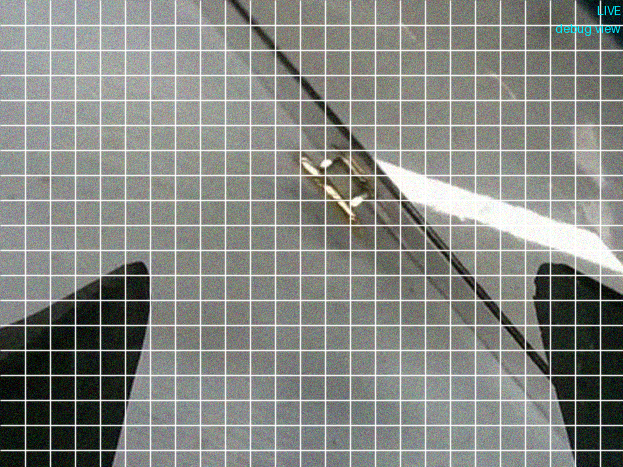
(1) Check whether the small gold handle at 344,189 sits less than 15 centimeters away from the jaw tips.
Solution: yes
